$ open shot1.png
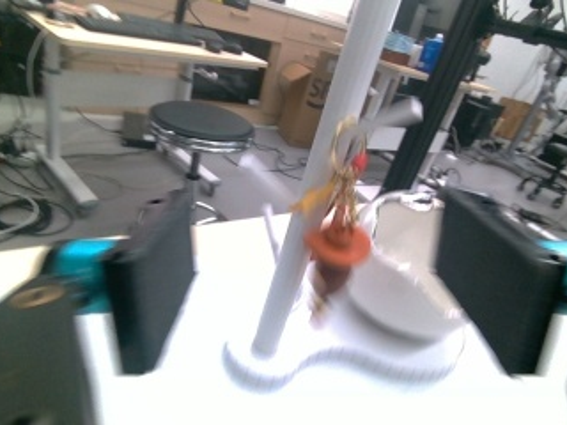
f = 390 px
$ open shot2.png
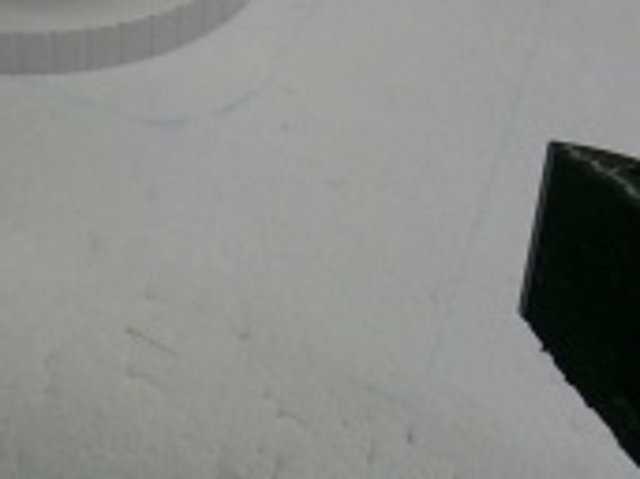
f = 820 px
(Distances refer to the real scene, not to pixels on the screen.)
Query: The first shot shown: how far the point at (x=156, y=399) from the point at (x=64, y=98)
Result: 170 centimetres
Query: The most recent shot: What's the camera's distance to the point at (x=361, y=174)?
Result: 23 centimetres
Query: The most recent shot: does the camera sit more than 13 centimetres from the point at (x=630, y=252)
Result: No
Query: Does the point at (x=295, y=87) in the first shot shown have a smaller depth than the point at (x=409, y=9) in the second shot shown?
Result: No
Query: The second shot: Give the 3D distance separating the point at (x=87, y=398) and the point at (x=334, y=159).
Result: 10 centimetres
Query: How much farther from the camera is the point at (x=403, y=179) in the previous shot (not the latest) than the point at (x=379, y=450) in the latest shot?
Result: 133 centimetres
